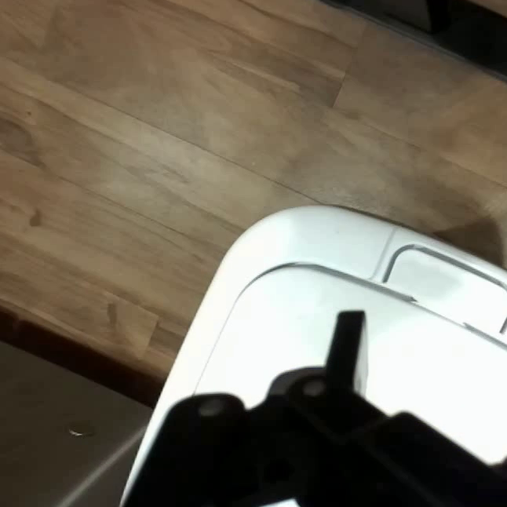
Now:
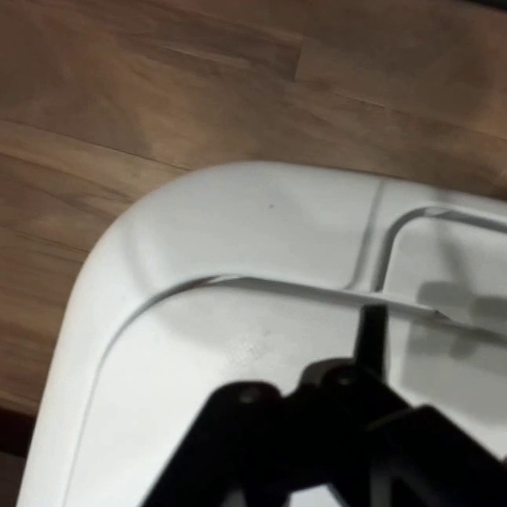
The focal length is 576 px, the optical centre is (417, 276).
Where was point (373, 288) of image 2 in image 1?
[382, 281]
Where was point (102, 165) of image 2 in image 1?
[166, 148]
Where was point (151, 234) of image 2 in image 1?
[275, 236]
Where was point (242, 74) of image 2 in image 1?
[292, 95]
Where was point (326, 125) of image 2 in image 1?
[353, 147]
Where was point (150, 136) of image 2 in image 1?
[209, 132]
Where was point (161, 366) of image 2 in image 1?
[269, 303]
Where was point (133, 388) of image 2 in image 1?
[253, 313]
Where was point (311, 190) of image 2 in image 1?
[359, 227]
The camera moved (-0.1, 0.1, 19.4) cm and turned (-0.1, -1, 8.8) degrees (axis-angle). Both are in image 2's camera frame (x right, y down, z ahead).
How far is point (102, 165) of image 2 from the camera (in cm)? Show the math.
In image 1: (166, 148)
Lens distortion: small
Corrected for the turn = (166, 148) rotated by (0.1, 1, -8.8) degrees = (161, 187)
Parallax in x = 161 - 102 = 59 px
Pixels from centre = 161 - 417 = -256 px
Depth = (focal length * move right - pixels from centre * move ahead) / parallax = (576 * (-0.1) - (-256) * 19.4) / 59 = (-57.6 - (-4966.4)) / 59 = 4908.8 / 59 = 83.2 cm
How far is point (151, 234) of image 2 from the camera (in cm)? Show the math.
In image 1: (275, 236)
Lens distortion: small
Corrected for the turn = (275, 236) rotated by (0.1, 1, -8.8) degrees = (281, 257)
Parallax in x = 281 - 151 = 130 px
Pixels from centre = 281 - 417 = -136 px
Depth = (focal length * move right - pixels from centre * move ahead) / parallax = (576 * (-0.1) - (-136) * 19.4) / 130 = (-57.6 - (-2638.4)) / 130 = 2580.8 / 130 = 19.9 cm
